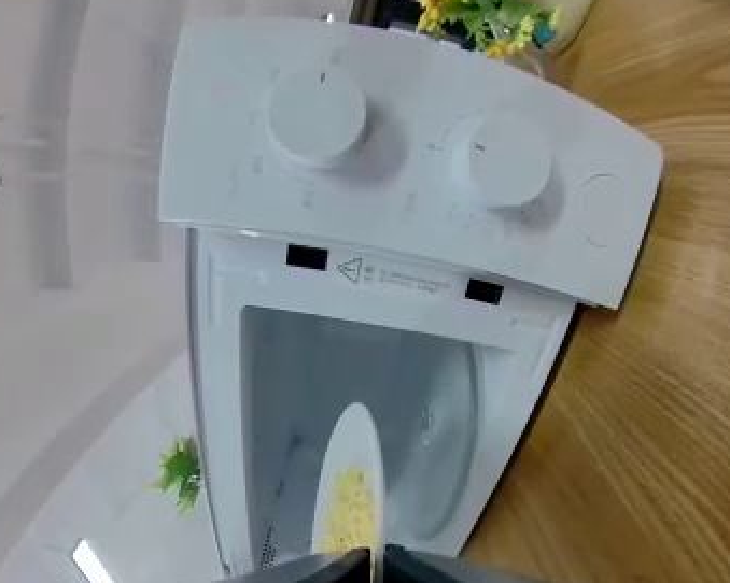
Find the knob panel and give the pixel.

<405, 158>

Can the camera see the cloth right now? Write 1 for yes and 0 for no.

0

